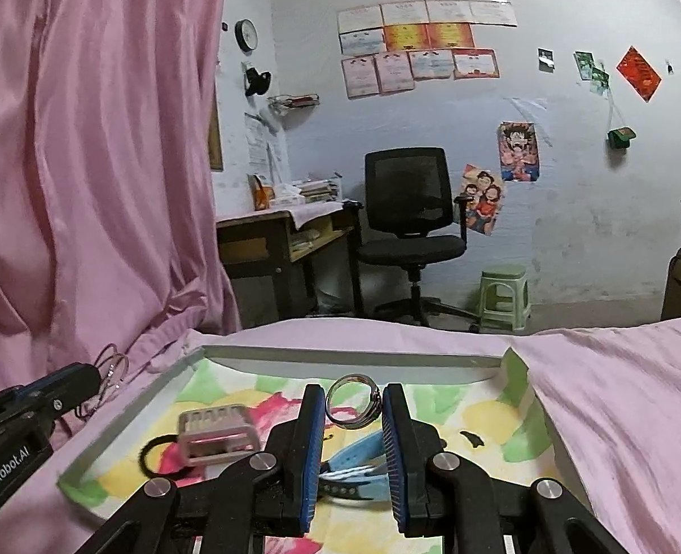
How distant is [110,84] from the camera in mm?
617

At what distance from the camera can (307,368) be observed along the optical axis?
35.7 centimetres

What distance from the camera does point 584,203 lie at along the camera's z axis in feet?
5.537

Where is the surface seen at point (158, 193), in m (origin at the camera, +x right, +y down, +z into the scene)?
(-0.462, -0.219, 0.782)

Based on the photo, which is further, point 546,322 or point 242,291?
point 546,322

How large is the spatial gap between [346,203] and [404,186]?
37.4 centimetres

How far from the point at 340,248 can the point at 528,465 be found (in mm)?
1889

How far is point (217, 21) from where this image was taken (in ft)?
3.249

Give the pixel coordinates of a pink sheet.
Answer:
(657, 406)

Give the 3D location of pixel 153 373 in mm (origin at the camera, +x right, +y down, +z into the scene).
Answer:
(-409, 200, 653)

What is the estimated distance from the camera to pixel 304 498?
0.217 ft

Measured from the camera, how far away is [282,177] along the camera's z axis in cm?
193.3

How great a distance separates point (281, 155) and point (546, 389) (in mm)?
1913

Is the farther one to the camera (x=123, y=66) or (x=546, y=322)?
(x=546, y=322)

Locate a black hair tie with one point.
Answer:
(152,454)

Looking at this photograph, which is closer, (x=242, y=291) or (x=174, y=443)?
(x=174, y=443)

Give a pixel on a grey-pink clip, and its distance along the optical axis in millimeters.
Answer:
(216, 431), 204 millimeters

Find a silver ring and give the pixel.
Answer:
(355, 406)

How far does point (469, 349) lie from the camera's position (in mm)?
442

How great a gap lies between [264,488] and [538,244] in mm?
2135

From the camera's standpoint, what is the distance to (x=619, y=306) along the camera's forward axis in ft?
5.653
